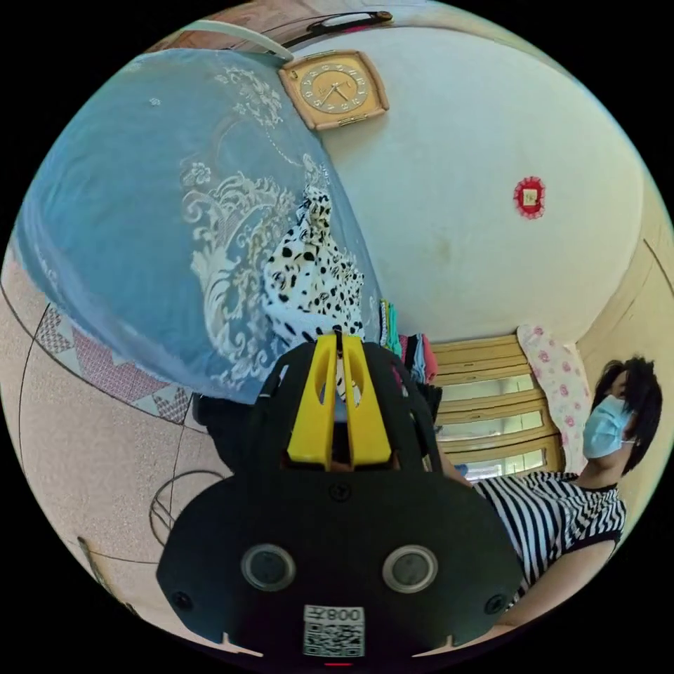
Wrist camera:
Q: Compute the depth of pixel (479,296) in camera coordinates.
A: It's about 1.606 meters away.
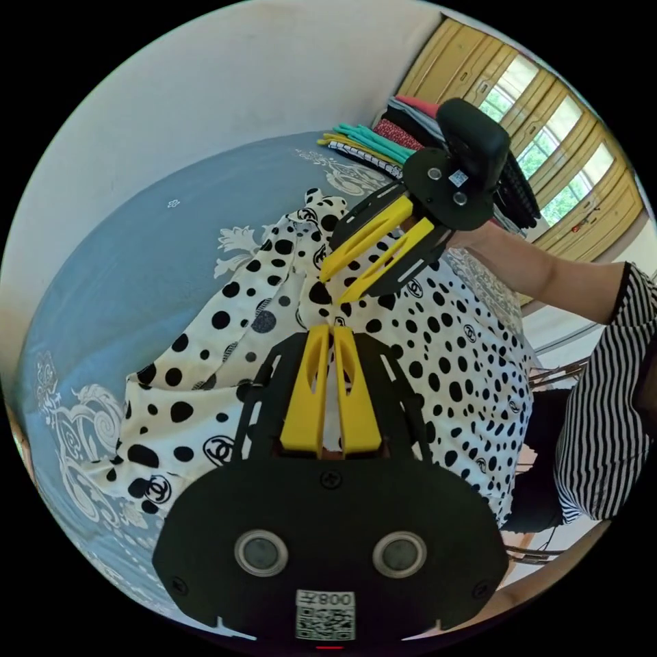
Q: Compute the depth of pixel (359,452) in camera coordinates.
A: It's about 0.062 meters away.
